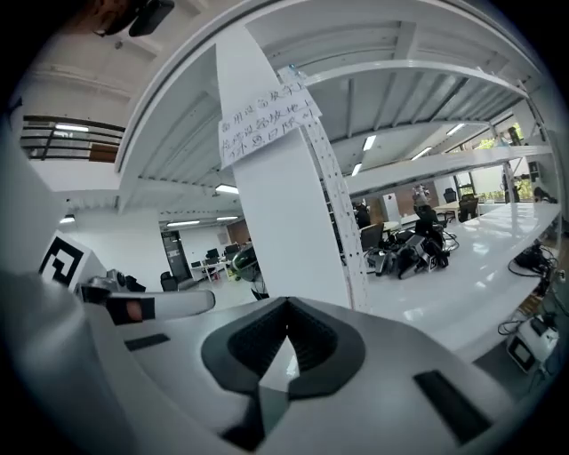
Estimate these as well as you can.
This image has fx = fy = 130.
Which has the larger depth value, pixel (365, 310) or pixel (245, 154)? Pixel (365, 310)
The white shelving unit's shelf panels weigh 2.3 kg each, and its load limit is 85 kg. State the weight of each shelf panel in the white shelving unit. Each shelf panel weighs 2.3 kg.
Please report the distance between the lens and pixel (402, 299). 33.8 centimetres
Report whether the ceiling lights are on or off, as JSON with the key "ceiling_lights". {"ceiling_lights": "on"}
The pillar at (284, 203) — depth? 31.6 centimetres
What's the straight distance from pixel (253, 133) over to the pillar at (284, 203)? 20.9 centimetres
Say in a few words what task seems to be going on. No clear task; gripper facing a shelving unit
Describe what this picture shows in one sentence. A fisheye view over a gripper with black jaw tips shows a white shelving unit with a handwritten note on it, black equipment on a shelf, and an office-like room behind.
